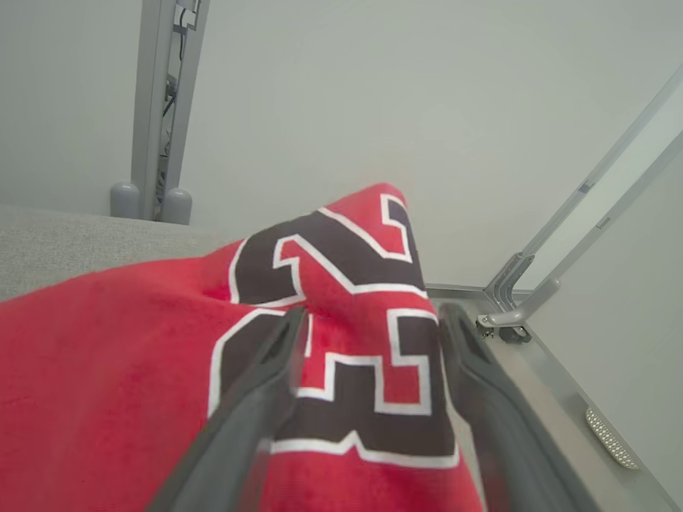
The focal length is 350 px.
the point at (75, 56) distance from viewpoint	17.1 inches
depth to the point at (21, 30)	15.9 inches
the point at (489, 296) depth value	40.8 inches
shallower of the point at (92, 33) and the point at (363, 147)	the point at (92, 33)
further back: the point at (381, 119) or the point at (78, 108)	the point at (381, 119)
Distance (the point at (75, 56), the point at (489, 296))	40.6 inches
